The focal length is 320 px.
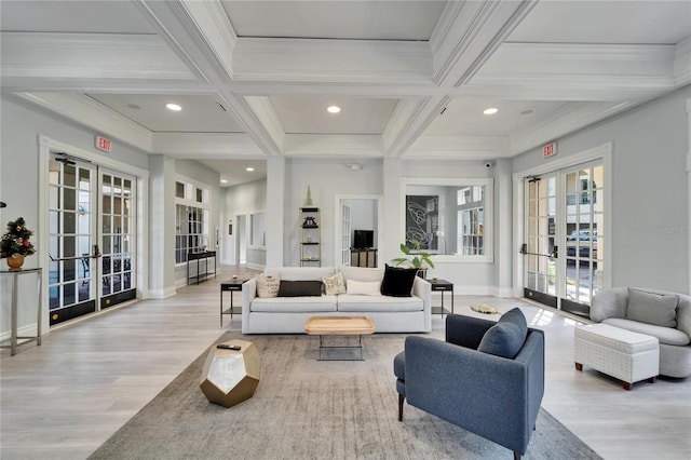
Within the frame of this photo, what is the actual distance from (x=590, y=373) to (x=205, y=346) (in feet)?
12.9

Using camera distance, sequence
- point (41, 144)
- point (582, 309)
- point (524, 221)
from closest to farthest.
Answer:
1. point (41, 144)
2. point (582, 309)
3. point (524, 221)

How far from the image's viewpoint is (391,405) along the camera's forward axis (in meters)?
2.40

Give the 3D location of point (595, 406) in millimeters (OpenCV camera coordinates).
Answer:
(1917, 1354, 2428)

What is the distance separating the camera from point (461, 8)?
2406mm

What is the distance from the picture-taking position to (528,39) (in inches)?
117

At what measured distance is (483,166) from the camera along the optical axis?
21.3 ft

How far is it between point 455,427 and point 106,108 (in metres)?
5.88

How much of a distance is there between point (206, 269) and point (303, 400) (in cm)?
715

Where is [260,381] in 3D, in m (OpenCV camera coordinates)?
(-0.74, 1.33, 2.78)

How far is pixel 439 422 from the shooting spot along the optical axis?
2.19 metres

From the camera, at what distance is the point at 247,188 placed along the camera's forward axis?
11422mm

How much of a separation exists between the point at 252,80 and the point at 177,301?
14.6 feet

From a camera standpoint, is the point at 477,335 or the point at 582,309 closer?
the point at 477,335

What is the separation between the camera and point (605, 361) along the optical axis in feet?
9.12

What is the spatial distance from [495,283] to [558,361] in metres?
3.31

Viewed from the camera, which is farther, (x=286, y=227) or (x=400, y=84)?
(x=286, y=227)

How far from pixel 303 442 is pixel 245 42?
336 cm

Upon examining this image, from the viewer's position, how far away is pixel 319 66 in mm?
3055

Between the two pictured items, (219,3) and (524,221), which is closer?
(219,3)

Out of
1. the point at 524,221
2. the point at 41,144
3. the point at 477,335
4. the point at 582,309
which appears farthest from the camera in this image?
the point at 524,221

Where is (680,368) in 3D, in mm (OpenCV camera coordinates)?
(2906, 1203, 2744)

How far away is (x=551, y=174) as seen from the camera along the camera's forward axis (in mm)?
5414
